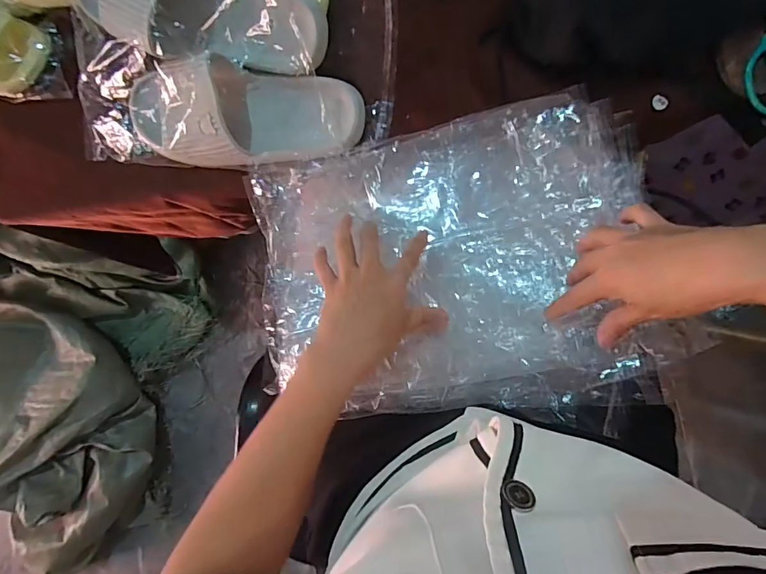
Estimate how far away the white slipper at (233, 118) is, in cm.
50.0
